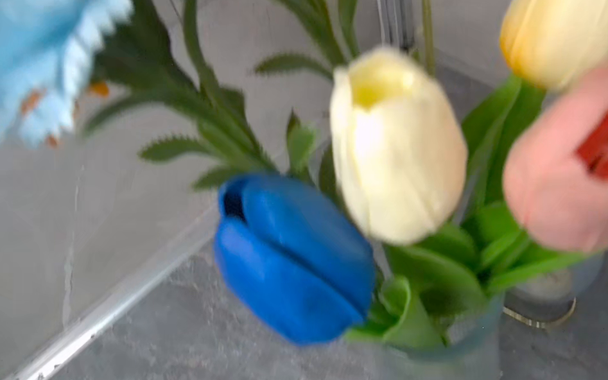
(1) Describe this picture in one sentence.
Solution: Blue, cream and pink tulips with green leaves stand in a see-through container on a grey surface, with part of a light blue flower at the upper left.
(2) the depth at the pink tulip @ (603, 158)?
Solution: About 75mm
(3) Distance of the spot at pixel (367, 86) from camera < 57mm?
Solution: No
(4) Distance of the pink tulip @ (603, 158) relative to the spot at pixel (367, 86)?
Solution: About 46mm
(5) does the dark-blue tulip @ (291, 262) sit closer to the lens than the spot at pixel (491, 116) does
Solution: Yes
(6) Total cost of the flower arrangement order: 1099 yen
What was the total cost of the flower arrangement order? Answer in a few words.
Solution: 1099 yen
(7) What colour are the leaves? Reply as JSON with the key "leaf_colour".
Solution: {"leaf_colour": "green"}
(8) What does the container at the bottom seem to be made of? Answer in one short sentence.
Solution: It seems to be made of clear glass or plastic.
